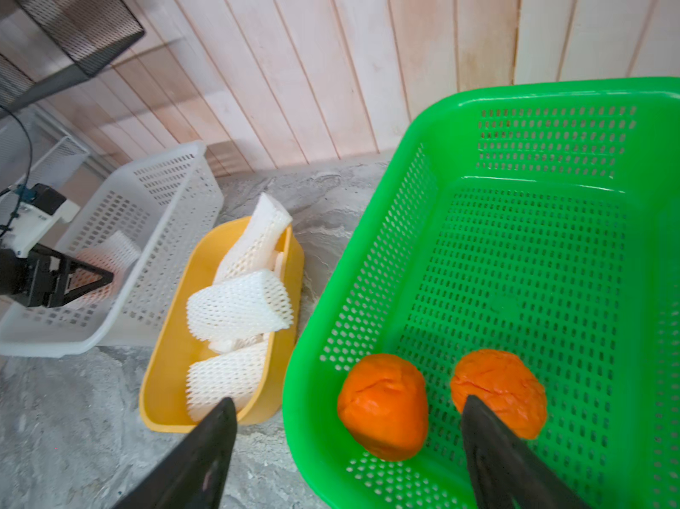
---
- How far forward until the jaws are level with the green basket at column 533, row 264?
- 191 mm
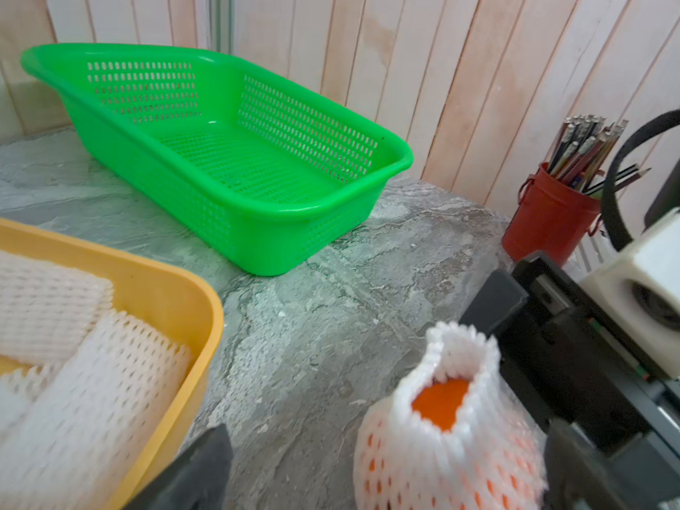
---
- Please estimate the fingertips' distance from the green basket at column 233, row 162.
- 442 mm
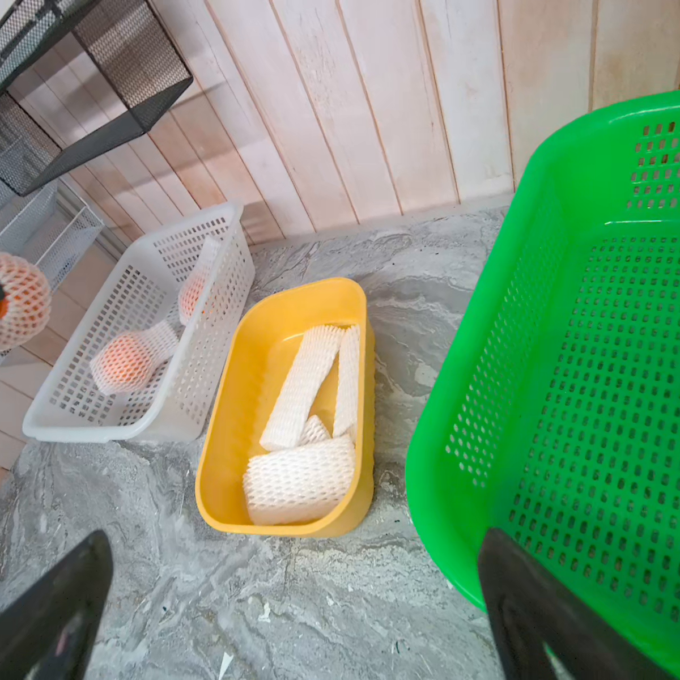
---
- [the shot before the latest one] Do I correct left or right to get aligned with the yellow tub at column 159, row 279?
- left
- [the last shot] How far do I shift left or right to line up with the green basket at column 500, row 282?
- right: 147 mm
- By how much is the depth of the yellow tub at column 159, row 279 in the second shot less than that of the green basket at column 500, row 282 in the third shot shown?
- 61 mm
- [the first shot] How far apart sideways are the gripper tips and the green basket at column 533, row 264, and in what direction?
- right: 182 mm
